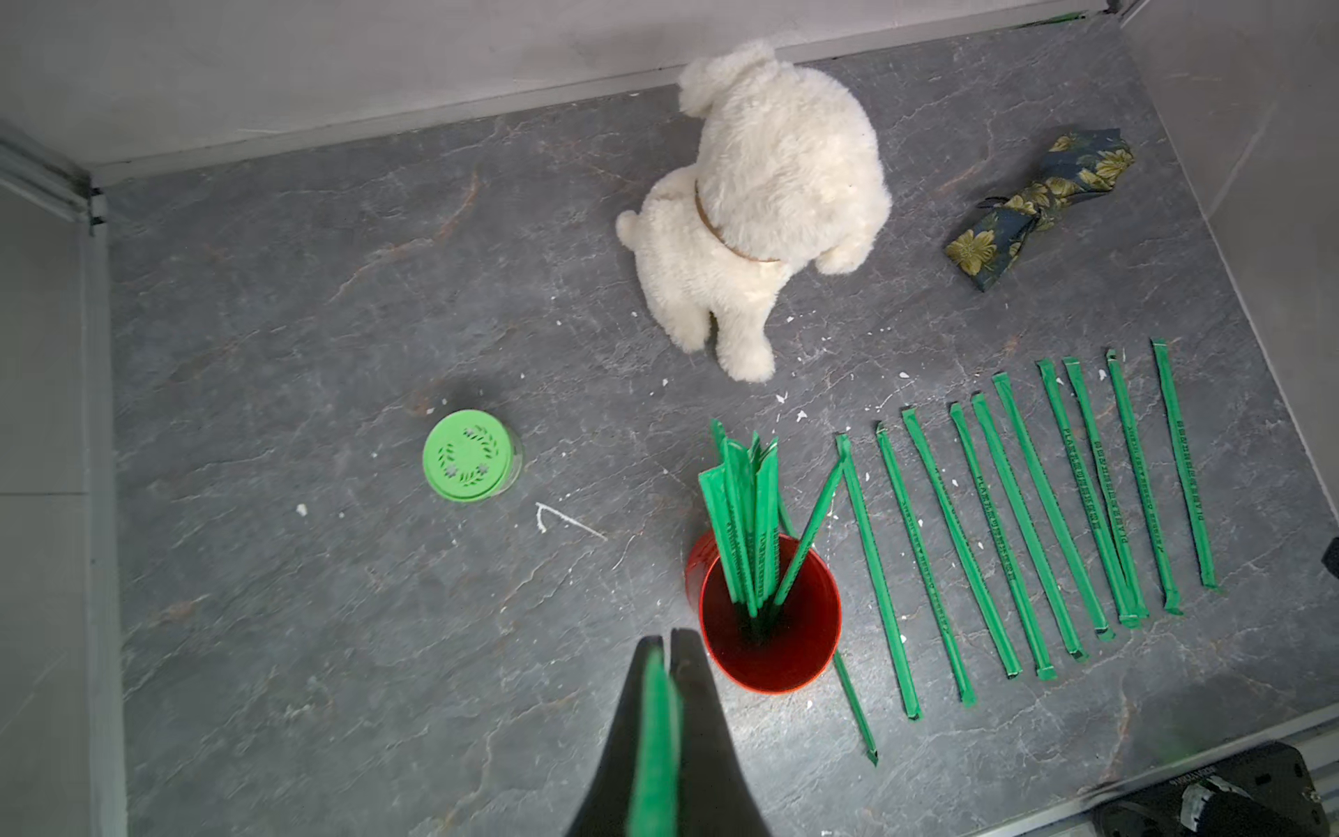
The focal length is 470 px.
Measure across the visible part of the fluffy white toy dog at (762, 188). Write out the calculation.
Real size ~ 22.5 cm
Edge pixels: (682, 349), (821, 72)
Size in the image = sqrt((821 - 682)**2 + (349 - 72)**2) = 310 px
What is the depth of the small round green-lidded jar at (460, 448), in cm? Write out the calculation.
Real size ~ 7.3 cm
Edge pixels: (436, 424), (503, 491)
Size in the image = sqrt((503 - 436)**2 + (491 - 424)**2) = 95 px
Depth = focal length * real size / size in the image = 470 * 7.3 / 95 = 36.1 cm
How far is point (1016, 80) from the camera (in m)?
0.530
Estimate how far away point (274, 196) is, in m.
0.449
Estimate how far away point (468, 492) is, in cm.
36.5
